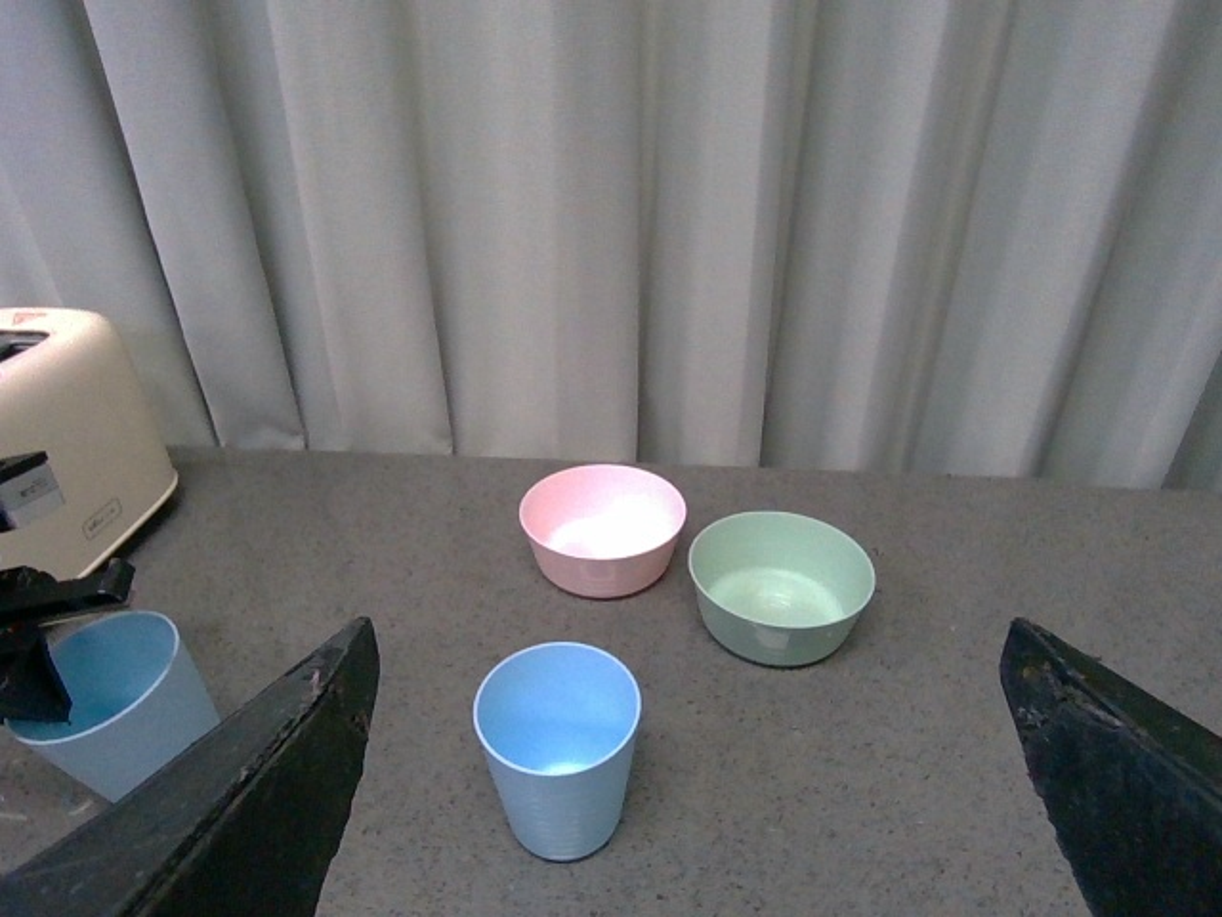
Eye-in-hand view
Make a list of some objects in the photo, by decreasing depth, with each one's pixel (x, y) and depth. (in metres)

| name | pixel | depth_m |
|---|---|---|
| pink bowl | [602, 530] | 0.593 |
| gray curtain | [883, 235] | 0.592 |
| mint green bowl | [785, 589] | 0.534 |
| cream toaster | [84, 463] | 0.530 |

